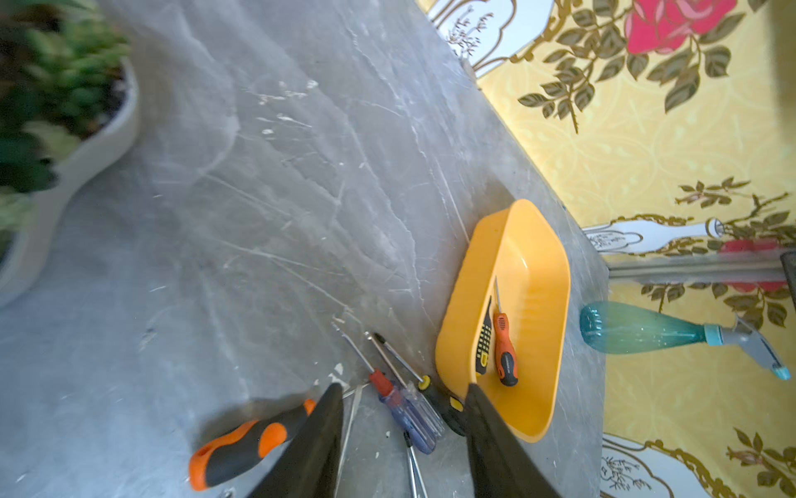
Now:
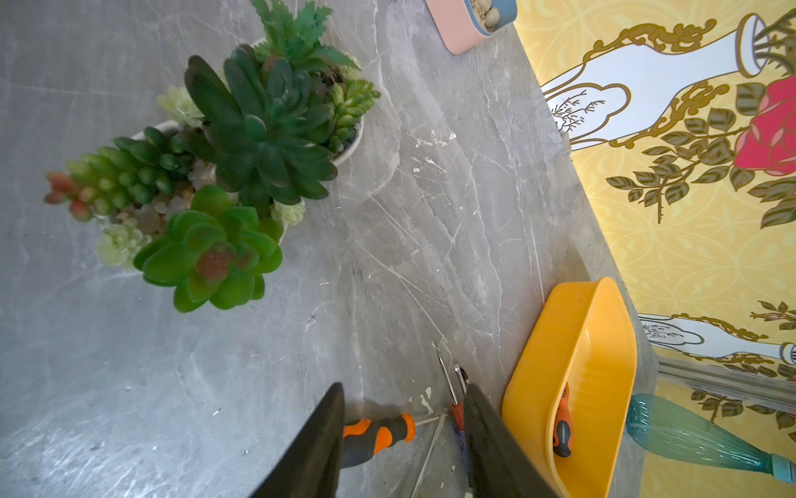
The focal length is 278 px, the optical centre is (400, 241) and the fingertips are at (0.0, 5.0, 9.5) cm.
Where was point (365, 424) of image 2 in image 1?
[245, 428]
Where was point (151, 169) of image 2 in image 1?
out of view
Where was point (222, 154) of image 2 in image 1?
out of view
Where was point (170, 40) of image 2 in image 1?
out of view
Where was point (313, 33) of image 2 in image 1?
out of view
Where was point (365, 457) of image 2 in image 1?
[247, 465]
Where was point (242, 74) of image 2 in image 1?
out of view
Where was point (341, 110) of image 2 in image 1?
[58, 65]
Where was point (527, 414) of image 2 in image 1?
[455, 356]
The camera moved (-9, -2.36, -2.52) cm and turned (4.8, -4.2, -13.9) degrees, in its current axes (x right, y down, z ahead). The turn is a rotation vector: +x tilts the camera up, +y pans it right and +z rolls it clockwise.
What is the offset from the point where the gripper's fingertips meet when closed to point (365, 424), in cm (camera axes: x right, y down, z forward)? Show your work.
In image 1: (245, 428)
Lens distortion: small
Without the rotation = (245, 428) rotated by (-4.8, 4.2, 13.9) degrees = (220, 412)
Disparity in x = 220 − 365 = -145 px
Pixels from centre = 220 − 400 = -180 px
Depth = (focal length × move right − pixels from centre × move ahead) ÷ disparity = (278 × (-9) − (-180) × (-2.52)) ÷ (-145) = (-2502 − 453.6) ÷ (-145) = -2955.6 ÷ (-145) = 20.4 cm
Right of the camera ≈ -2.6 cm
Down from the camera ≈ 12.6 cm
Offset = (right, down, depth) − fingertips = (-2.6, 12.6, 20.4) − (0.0, 5.0, 9.5) = (-2.6, 7.6, 10.9) cm
Between the fingers? no
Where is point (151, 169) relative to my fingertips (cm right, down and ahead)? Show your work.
In image 1: out of view, so can't triangulate
Estimated depth ≈ 12.0 cm
Right of the camera ≈ -10.8 cm
Down from the camera ≈ -2.9 cm
Offset = (right, down, depth) − fingertips = (-10.8, -2.9, 12.0) − (0.0, 5.0, 9.5) = (-10.8, -7.9, 2.5) cm
Between the fingers? no
